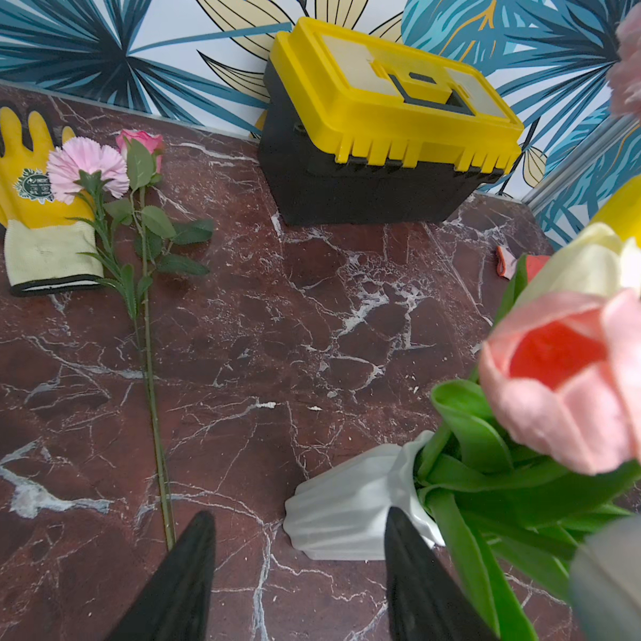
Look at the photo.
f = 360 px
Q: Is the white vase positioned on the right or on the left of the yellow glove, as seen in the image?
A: Right
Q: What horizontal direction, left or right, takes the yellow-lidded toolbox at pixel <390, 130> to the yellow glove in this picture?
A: Left
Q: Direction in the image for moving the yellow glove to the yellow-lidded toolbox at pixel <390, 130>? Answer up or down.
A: Up
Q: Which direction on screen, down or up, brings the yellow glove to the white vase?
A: Down
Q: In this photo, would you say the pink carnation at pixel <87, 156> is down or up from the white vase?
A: Up
